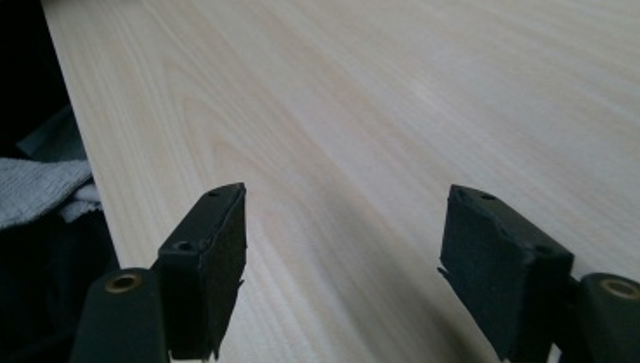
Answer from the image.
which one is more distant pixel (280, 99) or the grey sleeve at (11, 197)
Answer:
The grey sleeve at (11, 197)
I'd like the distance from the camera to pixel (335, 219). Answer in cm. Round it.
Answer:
14 cm
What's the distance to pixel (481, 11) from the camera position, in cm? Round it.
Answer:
16 cm
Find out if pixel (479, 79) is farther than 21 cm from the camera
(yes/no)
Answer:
No
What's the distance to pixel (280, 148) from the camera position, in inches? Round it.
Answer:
7 in
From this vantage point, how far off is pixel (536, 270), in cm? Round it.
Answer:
7 cm
